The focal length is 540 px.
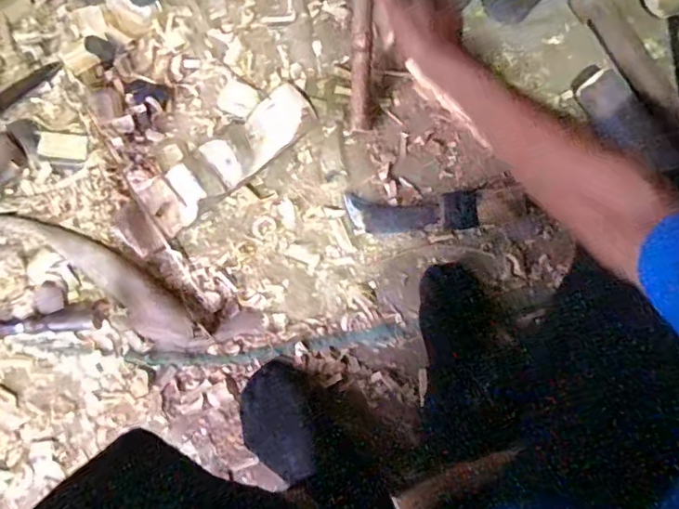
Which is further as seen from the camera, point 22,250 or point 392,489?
point 22,250

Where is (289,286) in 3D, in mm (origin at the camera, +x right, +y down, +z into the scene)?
(-67, 43, 724)

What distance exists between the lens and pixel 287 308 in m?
0.72

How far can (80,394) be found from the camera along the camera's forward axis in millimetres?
703

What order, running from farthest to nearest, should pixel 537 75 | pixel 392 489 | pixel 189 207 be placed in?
pixel 537 75 → pixel 189 207 → pixel 392 489

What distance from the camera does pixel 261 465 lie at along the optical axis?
2.227 ft

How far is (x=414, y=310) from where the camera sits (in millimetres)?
721

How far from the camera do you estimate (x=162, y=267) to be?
2.347ft

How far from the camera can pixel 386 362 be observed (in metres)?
0.71

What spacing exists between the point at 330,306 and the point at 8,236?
432 millimetres

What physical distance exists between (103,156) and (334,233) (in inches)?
13.18

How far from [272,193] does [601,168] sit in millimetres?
439

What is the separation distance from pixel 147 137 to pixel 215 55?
0.16 m

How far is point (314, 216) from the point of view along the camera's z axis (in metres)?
0.75

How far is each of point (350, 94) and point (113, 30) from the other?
0.35m

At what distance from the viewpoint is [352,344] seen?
720 millimetres

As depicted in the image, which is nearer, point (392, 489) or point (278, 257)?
point (392, 489)

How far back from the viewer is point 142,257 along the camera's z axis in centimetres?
69.6

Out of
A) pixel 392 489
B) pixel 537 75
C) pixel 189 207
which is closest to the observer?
pixel 392 489

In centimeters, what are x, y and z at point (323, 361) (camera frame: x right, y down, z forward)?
(-2.1, 14.1, 71.2)

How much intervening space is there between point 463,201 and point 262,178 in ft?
0.91

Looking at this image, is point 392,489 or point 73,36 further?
point 73,36

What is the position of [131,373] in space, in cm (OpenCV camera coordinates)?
(-27.2, 15.6, 70.5)
